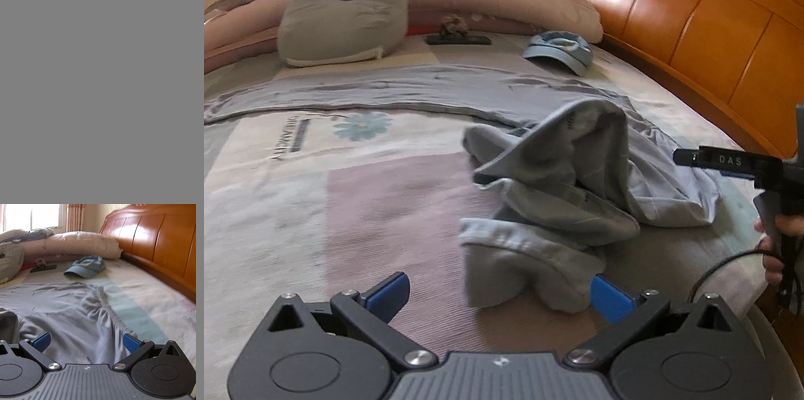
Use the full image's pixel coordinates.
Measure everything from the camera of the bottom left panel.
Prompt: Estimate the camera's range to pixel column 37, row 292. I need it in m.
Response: About 0.351 meters from the camera.

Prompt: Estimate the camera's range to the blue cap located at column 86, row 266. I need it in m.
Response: About 0.528 meters from the camera.

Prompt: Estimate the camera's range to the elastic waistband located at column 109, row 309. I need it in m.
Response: About 0.285 meters from the camera.

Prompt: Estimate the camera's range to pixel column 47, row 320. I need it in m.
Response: About 0.233 meters from the camera.

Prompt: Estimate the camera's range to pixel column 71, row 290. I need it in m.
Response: About 0.381 meters from the camera.

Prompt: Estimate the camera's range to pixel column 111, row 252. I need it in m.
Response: About 0.799 meters from the camera.

